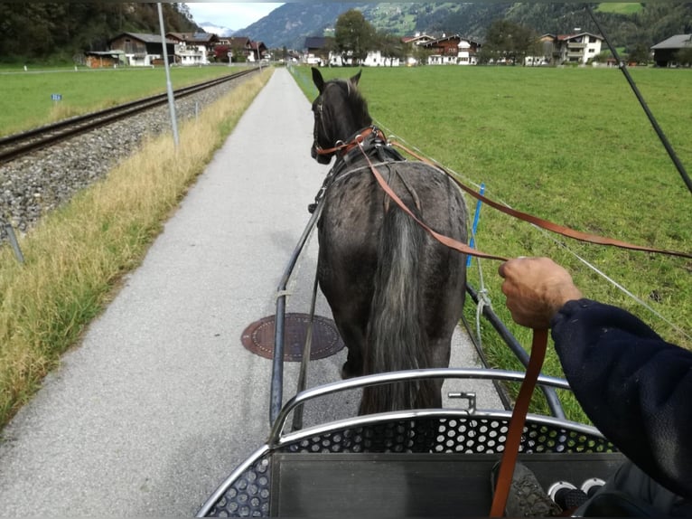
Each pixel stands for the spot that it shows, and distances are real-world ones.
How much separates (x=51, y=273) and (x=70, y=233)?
3.93ft

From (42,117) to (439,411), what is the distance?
74.4 feet

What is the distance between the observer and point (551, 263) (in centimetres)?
124

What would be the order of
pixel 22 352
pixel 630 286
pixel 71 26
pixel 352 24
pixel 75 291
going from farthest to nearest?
pixel 71 26 > pixel 352 24 > pixel 630 286 > pixel 75 291 > pixel 22 352

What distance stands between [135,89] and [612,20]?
122 ft

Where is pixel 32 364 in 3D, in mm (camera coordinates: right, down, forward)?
(-2458, 824, 3604)

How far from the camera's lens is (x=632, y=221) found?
839 cm

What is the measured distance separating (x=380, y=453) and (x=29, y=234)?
6229 millimetres

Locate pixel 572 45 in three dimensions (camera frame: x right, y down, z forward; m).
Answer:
(2.45, -2.31, 4.97)

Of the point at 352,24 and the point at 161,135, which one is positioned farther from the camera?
the point at 352,24

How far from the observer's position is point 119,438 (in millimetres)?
3168

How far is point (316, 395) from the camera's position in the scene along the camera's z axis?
1661mm

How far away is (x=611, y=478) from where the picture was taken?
1391mm

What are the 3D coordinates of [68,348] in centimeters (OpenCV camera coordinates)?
(-249, 80, 412)

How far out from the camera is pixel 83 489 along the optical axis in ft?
9.03

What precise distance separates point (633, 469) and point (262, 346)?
11.2 ft

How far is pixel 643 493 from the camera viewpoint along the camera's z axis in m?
1.23

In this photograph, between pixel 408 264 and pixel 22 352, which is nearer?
pixel 408 264

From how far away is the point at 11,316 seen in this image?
3963mm

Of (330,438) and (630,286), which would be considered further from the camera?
(630,286)

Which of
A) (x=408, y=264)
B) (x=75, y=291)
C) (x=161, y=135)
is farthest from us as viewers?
(x=161, y=135)

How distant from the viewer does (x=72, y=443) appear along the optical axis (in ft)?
10.1

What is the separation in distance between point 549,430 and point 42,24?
39270 millimetres
